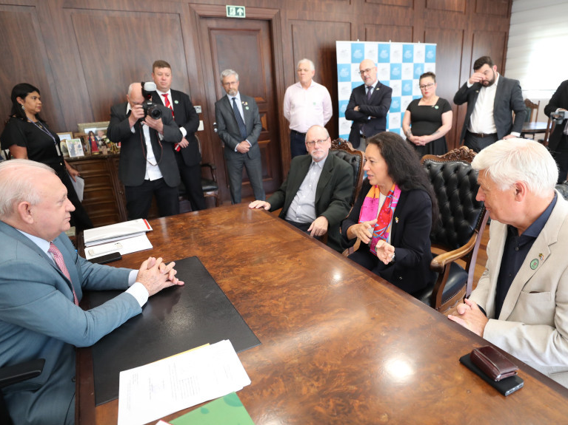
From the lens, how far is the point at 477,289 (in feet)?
4.35

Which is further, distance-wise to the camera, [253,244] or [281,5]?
[281,5]

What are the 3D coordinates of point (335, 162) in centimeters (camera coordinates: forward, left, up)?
(228, -34, 34)

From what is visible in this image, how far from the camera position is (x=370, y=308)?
1.03 meters

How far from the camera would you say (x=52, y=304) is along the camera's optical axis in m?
0.94

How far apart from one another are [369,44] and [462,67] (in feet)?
7.88

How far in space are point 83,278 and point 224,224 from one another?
72cm

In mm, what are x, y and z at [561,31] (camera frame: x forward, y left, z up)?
(6010, -4982, 3253)

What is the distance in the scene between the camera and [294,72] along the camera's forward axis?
15.6 ft

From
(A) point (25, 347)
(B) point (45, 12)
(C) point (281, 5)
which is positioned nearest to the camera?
(A) point (25, 347)

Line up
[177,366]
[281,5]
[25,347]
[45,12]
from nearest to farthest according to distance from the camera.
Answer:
[177,366]
[25,347]
[45,12]
[281,5]

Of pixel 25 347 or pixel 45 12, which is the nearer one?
pixel 25 347

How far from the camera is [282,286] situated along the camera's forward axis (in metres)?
1.18

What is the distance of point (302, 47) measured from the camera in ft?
15.5

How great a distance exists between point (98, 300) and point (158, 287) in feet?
0.72

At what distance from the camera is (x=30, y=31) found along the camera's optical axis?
348cm

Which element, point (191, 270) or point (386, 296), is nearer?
point (386, 296)

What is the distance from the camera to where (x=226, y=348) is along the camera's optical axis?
899 mm

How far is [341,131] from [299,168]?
9.47 feet

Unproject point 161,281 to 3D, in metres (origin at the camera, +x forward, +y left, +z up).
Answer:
(1.21, 0.42, -0.24)

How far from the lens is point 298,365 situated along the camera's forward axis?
2.71ft

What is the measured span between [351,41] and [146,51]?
9.30ft

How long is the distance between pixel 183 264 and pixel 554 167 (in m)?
1.30
